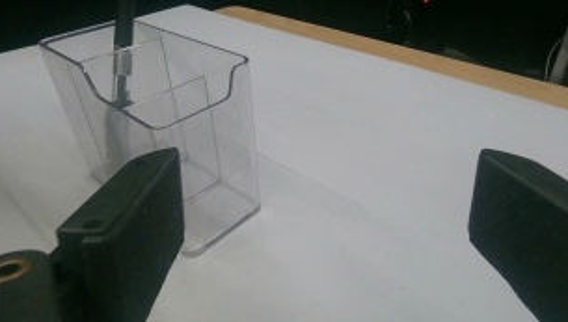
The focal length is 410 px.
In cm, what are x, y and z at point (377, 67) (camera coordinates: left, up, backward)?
(-10.3, 10.4, -44.6)

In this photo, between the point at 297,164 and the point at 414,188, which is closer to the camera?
the point at 414,188

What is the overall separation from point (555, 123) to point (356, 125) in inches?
6.62

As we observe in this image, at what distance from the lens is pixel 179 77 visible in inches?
10.22

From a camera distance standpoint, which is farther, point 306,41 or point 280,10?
point 280,10

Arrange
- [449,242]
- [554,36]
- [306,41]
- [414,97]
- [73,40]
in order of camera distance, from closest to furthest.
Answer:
[449,242] → [73,40] → [414,97] → [306,41] → [554,36]

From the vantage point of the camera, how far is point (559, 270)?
2.76 inches

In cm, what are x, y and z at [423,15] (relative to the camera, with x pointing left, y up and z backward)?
(-72.4, 75.4, -206.8)

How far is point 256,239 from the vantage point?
0.24 m

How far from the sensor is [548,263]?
73mm

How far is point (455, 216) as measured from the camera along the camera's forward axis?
0.25 meters

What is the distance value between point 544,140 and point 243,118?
25.1 centimetres

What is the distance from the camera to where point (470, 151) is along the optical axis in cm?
30.9

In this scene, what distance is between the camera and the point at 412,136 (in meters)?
0.33

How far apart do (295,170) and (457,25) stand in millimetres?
1967

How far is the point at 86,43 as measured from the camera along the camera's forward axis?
0.858ft

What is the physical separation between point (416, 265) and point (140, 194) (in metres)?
0.19

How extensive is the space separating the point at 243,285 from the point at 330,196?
0.288 feet

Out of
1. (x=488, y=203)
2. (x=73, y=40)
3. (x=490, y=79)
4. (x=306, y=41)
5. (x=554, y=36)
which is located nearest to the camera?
(x=488, y=203)

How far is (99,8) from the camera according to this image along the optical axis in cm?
102.2

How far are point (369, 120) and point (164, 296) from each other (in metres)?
0.22

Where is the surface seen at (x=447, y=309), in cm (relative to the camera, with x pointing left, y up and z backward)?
(-8.0, -7.3, -20.0)

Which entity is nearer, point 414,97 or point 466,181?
point 466,181
